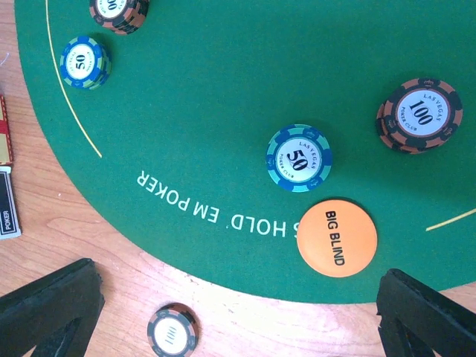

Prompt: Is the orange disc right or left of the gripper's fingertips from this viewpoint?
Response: Right.

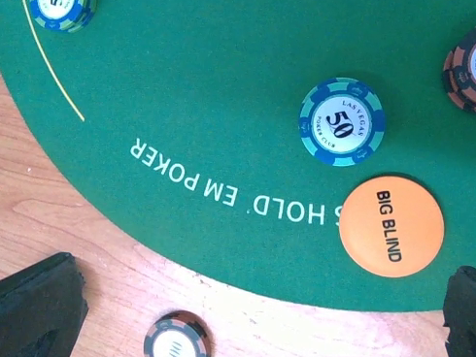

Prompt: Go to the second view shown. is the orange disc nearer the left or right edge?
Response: Right.

